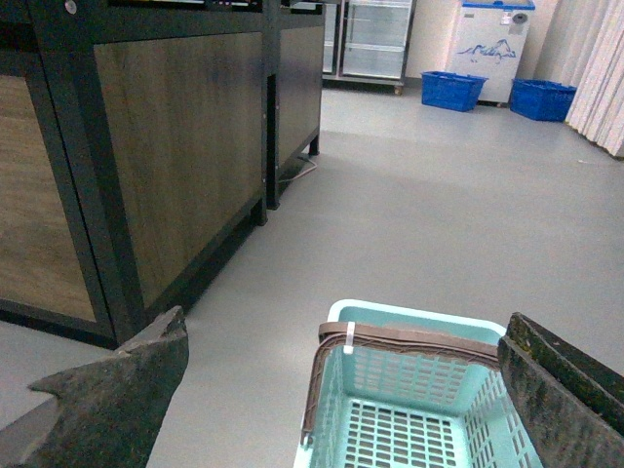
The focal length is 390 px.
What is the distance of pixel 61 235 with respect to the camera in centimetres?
63.1

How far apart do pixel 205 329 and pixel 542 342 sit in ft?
2.604

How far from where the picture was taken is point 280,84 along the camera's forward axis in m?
1.221

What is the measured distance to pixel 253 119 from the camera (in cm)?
110.0

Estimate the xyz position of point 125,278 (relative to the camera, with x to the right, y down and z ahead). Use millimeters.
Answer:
(-312, 65, 650)

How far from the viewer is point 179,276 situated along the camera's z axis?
83.8cm

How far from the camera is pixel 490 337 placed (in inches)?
25.07

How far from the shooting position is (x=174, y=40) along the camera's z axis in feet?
2.228

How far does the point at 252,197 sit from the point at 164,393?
1116 millimetres

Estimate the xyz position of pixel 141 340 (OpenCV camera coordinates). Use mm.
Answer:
(-36, 21, 82)

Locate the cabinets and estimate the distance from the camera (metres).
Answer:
(185,145), 0.771 metres

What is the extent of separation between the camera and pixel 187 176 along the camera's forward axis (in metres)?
0.799

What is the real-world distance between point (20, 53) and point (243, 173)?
24.53 inches

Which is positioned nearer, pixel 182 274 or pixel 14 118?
pixel 14 118

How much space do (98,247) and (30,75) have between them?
25.5 cm

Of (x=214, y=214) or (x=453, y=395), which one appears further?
(x=214, y=214)

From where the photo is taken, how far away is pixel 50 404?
0.063 m

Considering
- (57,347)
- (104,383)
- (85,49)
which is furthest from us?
(57,347)
